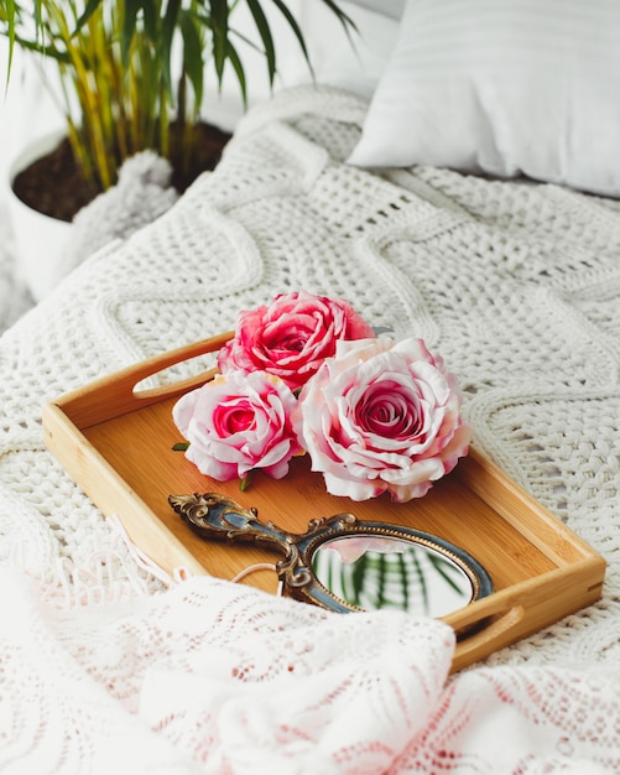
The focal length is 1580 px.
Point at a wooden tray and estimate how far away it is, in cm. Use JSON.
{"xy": [454, 506], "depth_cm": 113.9}
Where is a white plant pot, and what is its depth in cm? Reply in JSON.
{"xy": [36, 229], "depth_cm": 184.6}
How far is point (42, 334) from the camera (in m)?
1.331
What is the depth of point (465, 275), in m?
1.445
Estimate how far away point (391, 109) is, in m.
1.586
